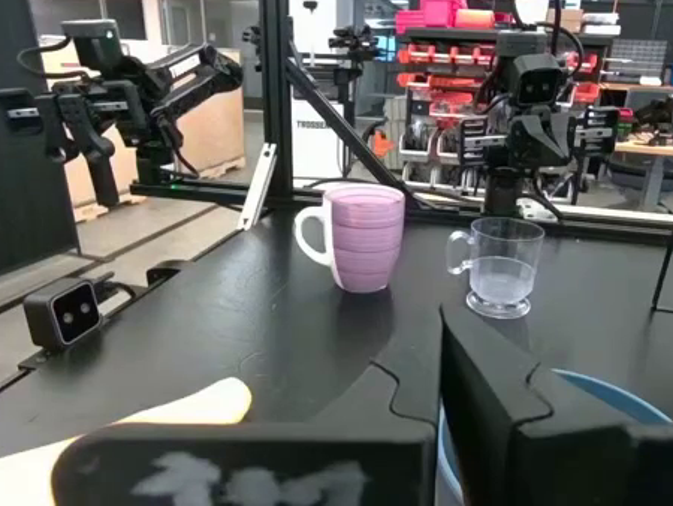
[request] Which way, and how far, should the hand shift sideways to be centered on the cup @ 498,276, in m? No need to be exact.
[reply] 0.10 metres to the right.
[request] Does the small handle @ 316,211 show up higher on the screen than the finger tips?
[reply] Yes.
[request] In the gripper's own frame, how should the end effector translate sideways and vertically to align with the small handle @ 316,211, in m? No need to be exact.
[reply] 0.09 metres to the left / 0.10 metres down.
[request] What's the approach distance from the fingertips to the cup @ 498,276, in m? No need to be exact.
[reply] About 0.34 metres.
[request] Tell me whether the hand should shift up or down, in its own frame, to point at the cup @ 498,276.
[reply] Down.
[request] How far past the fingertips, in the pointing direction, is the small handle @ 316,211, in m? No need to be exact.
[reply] About 0.41 metres.
